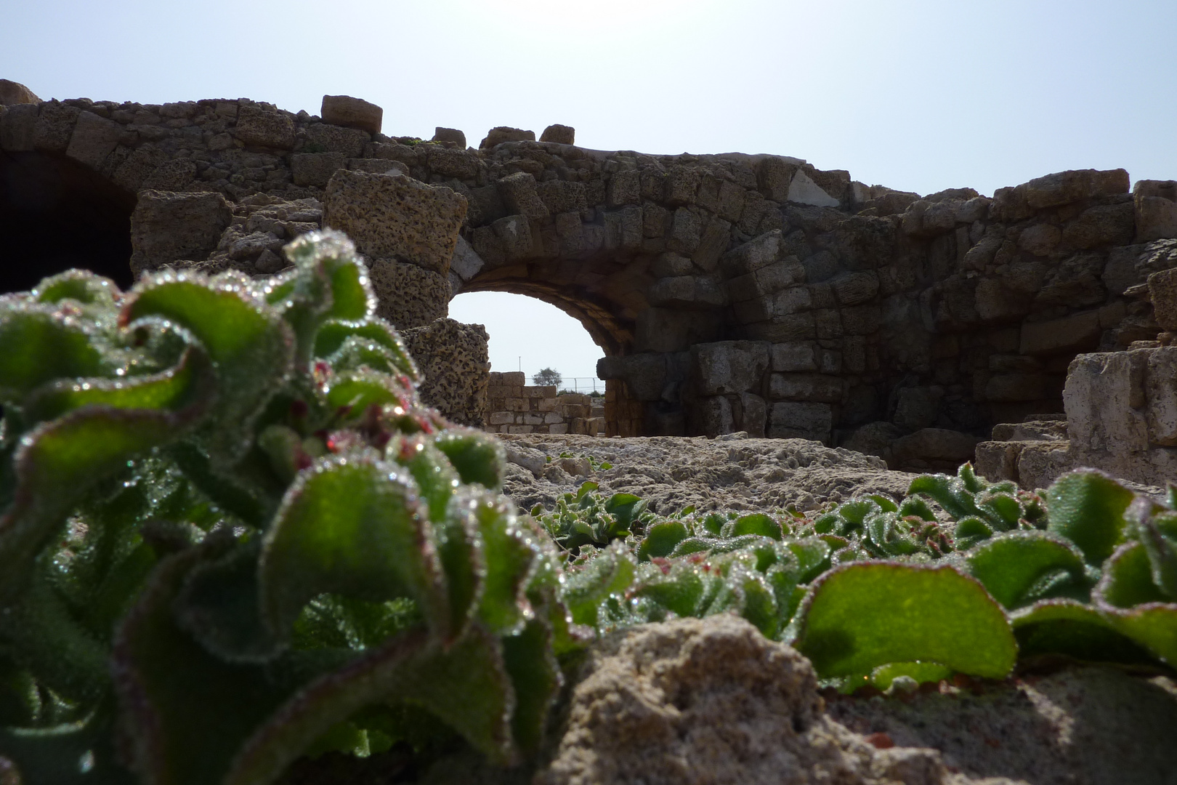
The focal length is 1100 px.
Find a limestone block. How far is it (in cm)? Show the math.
Pixel: (396, 216)
Opposite edges: (324, 194), (457, 237)
Size in pixels = √((457 − 324)² + (237 − 194)²) = 140 px
Actual size ≈ 49.2 cm
Distance from the camera = focal length × actual size / size in pixels = 1100 × 49.2 / 140 = 386.6 cm
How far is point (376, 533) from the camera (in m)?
1.233
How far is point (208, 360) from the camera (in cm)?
126.6
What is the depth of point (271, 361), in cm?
127.3
